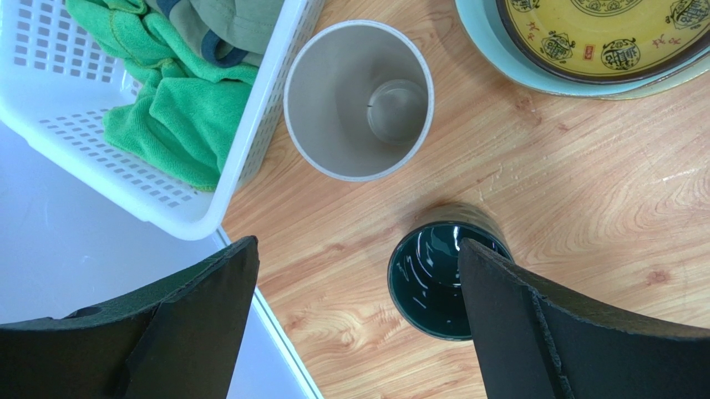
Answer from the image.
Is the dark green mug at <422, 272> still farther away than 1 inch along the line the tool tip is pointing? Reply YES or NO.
YES
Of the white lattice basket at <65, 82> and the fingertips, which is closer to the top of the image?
The white lattice basket at <65, 82>
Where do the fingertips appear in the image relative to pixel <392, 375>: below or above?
Above
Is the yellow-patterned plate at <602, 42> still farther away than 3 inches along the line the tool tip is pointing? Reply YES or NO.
YES
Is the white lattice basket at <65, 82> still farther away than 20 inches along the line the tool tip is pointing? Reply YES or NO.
NO
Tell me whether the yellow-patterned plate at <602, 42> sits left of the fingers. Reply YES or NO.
NO
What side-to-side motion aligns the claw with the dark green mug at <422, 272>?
Right by 2.2 inches
